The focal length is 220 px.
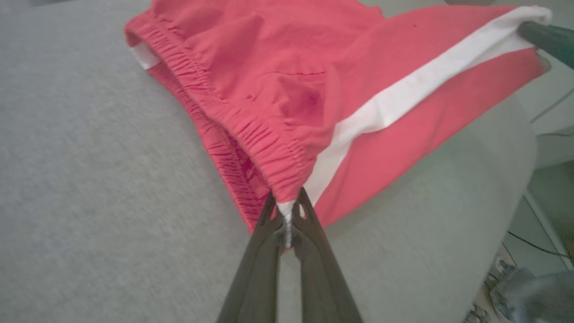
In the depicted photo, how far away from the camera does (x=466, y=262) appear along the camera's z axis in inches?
9.52

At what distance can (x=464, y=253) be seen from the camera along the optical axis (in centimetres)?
24.2

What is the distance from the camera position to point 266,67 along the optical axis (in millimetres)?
184

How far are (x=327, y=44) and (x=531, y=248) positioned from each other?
41.26 inches

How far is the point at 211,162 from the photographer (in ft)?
0.540

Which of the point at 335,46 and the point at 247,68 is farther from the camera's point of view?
the point at 335,46

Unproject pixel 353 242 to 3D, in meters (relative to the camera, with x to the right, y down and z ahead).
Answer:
(0.056, 0.069, 0.184)

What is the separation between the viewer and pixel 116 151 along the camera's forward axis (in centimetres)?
14.7

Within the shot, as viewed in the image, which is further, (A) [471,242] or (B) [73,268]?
(A) [471,242]

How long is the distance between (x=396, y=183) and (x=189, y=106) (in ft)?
0.658

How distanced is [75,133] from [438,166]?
0.340 meters

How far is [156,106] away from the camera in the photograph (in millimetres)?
167

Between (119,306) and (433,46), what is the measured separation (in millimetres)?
294

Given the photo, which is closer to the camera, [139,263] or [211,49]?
[139,263]

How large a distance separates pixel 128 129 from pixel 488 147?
452 mm

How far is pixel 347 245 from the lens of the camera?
182mm

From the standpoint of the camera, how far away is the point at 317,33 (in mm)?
216

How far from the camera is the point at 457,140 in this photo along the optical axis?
0.291 m

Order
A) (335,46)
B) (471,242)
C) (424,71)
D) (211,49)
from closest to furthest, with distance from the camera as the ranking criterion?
(211,49)
(424,71)
(335,46)
(471,242)

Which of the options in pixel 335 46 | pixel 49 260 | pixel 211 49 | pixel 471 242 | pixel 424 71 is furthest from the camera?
pixel 471 242

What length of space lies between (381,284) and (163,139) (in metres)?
0.211

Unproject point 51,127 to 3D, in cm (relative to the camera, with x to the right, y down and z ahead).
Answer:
(-15.6, -2.3, 14.0)

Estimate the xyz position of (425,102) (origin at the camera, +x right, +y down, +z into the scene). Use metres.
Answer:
(0.117, -0.050, 0.188)
